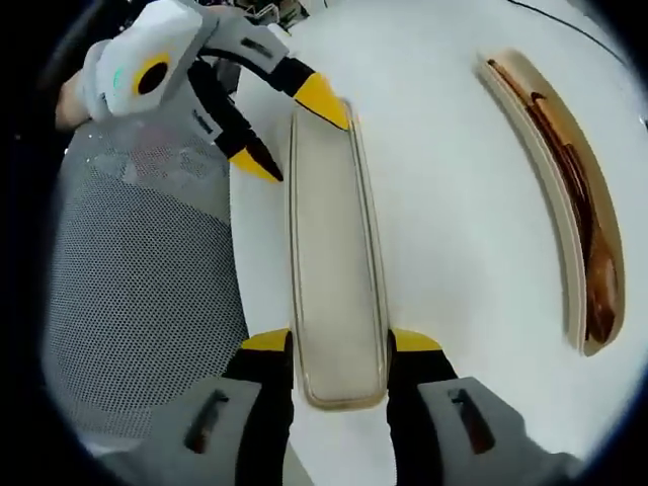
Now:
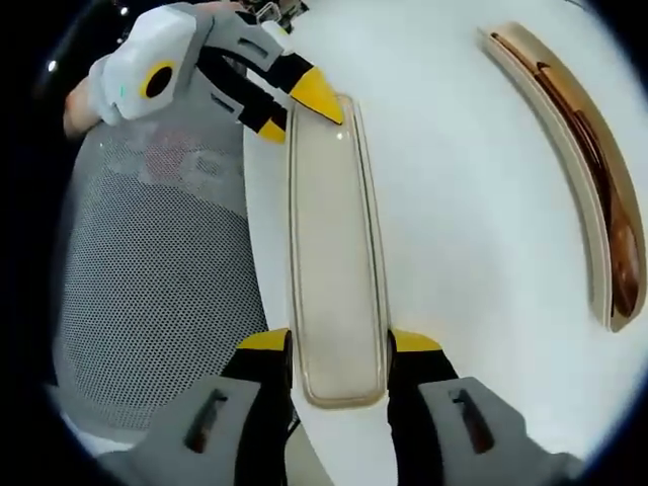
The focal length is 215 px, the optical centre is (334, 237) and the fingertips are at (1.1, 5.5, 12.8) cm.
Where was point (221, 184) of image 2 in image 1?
[205, 185]
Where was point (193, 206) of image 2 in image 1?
[178, 210]
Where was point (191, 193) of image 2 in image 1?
[177, 197]
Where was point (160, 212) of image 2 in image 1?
[145, 214]
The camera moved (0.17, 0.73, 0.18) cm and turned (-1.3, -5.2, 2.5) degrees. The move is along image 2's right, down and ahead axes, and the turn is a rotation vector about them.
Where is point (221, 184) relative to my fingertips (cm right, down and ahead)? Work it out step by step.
Match in image 1: (205, 185)
Lens distortion: too large to triangulate
Depth ≈ 23.8 cm
Right of the camera ≈ -14.2 cm
Down from the camera ≈ -6.6 cm
From the fingertips = (right, down, depth) - fingertips = (-14.2, -6.6, 23.8) - (1.1, 5.5, 12.8) = (-15.3, -12.1, 11.0) cm
Would the fingertips close on that exact spot? no
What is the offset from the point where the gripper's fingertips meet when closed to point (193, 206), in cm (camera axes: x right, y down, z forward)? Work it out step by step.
Match in image 1: (178, 210)
Lens distortion: too large to triangulate
Depth ≈ 21.1 cm
Right of the camera ≈ -16.4 cm
Down from the camera ≈ -3.7 cm
From the fingertips = (right, down, depth) - fingertips = (-16.4, -3.7, 21.1) - (1.1, 5.5, 12.8) = (-17.5, -9.2, 8.3) cm
Would the fingertips close on that exact spot? no
